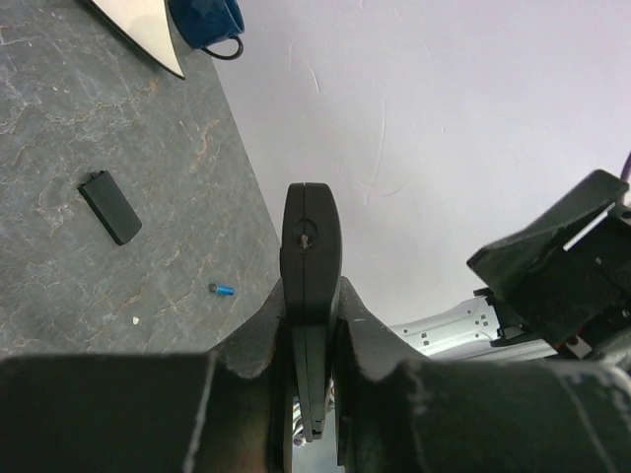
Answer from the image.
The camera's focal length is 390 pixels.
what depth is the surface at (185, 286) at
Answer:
0.397 metres
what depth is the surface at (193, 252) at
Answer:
0.433 metres
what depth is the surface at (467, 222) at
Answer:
0.777 metres
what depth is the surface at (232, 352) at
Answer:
0.079 metres
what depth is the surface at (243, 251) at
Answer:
0.574 metres
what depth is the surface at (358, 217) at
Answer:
0.791 metres
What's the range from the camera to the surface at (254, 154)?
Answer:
0.768 metres
